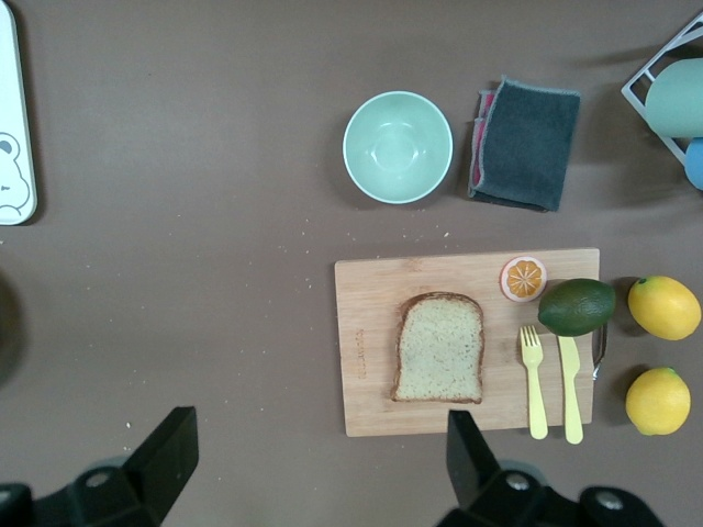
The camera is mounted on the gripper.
### How wide must the gripper open to fit around the green bowl at (397, 147)? No need to be exact. Don't use digits.
one hundred twenty millimetres

### The wooden cutting board at (375, 288) is how far from the green bowl at (397, 147)? No need to be exact. Don't use digits.
one hundred seventy-two millimetres

### From the camera, how far is the green bowl at (397, 147)? No need to be exact. Don't use digits.
four hundred ninety-nine millimetres

